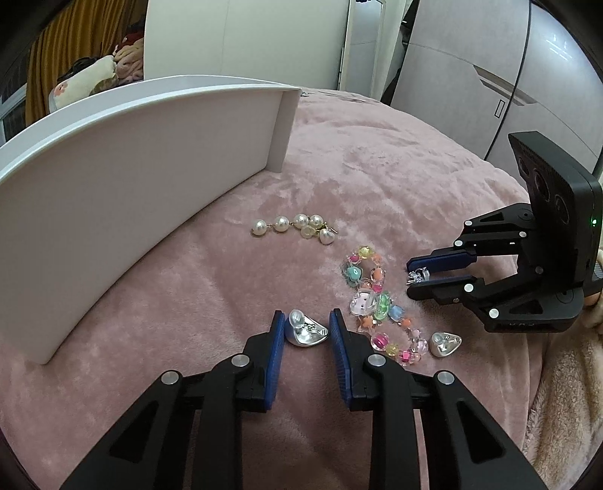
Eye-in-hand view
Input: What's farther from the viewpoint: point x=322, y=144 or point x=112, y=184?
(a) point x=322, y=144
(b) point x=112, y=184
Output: (a)
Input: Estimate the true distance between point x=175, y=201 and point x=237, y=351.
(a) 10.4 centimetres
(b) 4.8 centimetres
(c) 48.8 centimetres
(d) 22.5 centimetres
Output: (a)
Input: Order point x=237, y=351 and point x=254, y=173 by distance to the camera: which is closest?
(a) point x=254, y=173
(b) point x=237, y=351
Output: (b)
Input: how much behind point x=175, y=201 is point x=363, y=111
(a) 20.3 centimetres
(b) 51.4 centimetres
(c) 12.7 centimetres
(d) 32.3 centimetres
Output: (d)
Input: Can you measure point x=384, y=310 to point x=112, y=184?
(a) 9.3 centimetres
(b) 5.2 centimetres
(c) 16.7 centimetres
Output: (c)
